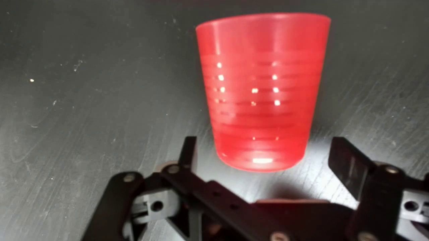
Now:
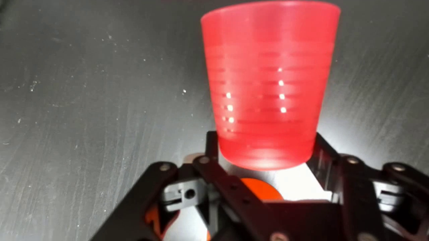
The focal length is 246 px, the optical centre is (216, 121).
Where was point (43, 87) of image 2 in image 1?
[88, 69]
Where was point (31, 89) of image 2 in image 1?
[75, 69]
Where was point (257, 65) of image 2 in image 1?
moved
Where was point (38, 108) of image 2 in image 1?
[79, 92]
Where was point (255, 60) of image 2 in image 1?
moved
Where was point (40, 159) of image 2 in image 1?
[69, 149]
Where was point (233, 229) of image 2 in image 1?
on the gripper
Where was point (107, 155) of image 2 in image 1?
[148, 154]
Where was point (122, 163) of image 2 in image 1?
hidden
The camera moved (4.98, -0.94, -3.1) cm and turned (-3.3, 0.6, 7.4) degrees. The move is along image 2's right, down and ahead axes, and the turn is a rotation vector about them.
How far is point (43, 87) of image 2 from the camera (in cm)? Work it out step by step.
In image 1: (88, 69)
Lens distortion: small
With the camera's turn undone = (88, 69) rotated by (3.3, -0.6, -7.4) degrees = (76, 71)
Disparity in x = 76 − 43 = 33 px
Pixels from centre = 76 − 216 = -140 px
Depth = (focal length × move right − pixels from centre × move ahead) ÷ disparity = (246 × 4.98 − (-140) × (-3.1)) ÷ 33 = (1225.08 − 434) ÷ 33 = 791.08 ÷ 33 = 24.0 cm
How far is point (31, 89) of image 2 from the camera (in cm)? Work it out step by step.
In image 1: (75, 69)
Lens distortion: small
With the camera's turn undone = (75, 69) rotated by (3.3, -0.6, -7.4) degrees = (63, 73)
Disparity in x = 63 − 31 = 32 px
Pixels from centre = 63 − 216 = -153 px
Depth = (focal length × move right − pixels from centre × move ahead) ÷ disparity = (246 × 4.98 − (-153) × (-3.1)) ÷ 32 = (1225.08 − 474.3) ÷ 32 = 750.78 ÷ 32 = 23.5 cm
